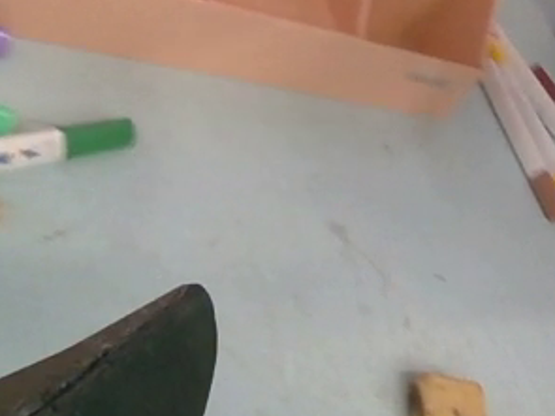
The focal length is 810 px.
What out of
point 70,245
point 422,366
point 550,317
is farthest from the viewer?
point 550,317

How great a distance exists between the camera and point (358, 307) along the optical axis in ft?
1.153

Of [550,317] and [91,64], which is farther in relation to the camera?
[550,317]

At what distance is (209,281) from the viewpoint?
0.327 m

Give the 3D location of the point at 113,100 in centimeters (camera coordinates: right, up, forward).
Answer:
(-6.5, 4.4, 35.6)

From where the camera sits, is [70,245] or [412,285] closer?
[70,245]

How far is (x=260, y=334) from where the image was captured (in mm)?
322

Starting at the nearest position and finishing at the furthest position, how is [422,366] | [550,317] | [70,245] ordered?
[70,245], [422,366], [550,317]

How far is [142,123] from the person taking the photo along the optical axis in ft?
1.167

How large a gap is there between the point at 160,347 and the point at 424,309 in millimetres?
256

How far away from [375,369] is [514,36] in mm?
318

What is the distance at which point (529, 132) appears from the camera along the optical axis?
477 mm

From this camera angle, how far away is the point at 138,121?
1.165ft

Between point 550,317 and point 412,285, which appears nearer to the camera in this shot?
point 412,285

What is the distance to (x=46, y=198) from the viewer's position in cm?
31.5

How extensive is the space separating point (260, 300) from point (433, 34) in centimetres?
22.1

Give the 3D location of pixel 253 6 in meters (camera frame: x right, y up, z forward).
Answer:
(-0.010, 0.097, 0.402)

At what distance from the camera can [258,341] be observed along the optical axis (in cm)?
32.1

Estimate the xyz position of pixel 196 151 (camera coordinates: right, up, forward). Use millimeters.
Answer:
(-32, 24, 361)

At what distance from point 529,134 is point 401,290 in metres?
0.166

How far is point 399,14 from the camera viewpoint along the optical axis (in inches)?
18.42

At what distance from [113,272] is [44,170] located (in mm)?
47

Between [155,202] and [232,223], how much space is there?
0.106 feet
